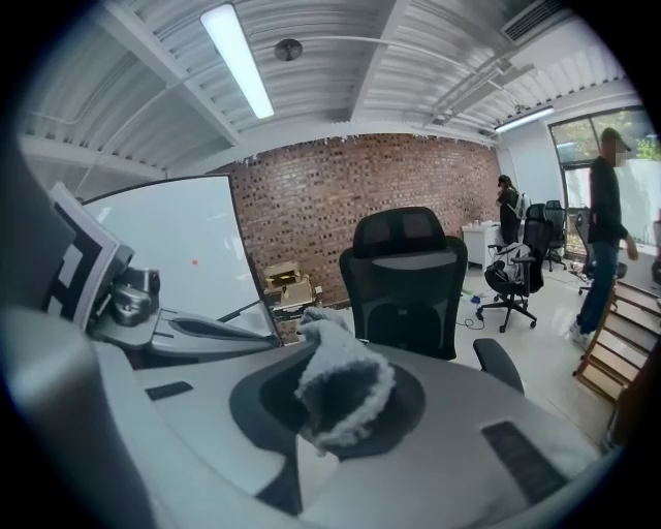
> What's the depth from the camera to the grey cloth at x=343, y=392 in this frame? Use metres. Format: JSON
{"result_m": 0.051}
